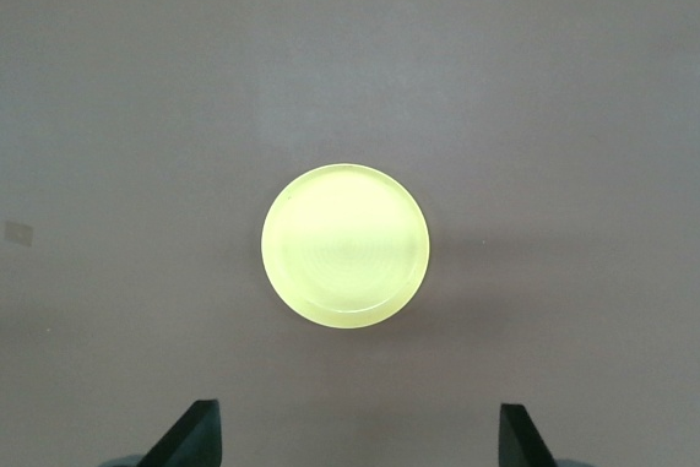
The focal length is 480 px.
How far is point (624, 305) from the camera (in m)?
0.56
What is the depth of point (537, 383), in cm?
57.2
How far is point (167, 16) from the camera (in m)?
0.50
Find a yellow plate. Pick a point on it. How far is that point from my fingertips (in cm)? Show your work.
Where the fingertips would meet: pixel (364, 413), depth ~ 16.4 cm
Yellow plate: pixel (345, 233), depth ~ 53.8 cm
Forward = object depth - fingertip depth = 53.8 - 16.4 = 37.4 cm
Right of the fingertips ~ -4.6 cm
Down from the fingertips ~ -6.8 cm
Straight-line distance = sqrt(forward**2 + right**2 + down**2) = sqrt(37.4**2 + (-4.6)**2 + (-6.8)**2) = 38.3 cm
